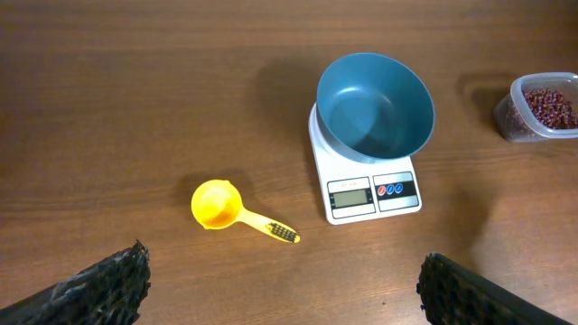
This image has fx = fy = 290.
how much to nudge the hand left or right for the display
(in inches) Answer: 3.7 to the right
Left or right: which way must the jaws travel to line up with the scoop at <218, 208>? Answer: left
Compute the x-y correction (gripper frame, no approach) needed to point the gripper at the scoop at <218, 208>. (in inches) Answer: 3.9 to the left, then 6.4 down
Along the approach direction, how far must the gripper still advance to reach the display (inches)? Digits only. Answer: 11.7
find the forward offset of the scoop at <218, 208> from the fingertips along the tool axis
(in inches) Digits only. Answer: 10.5
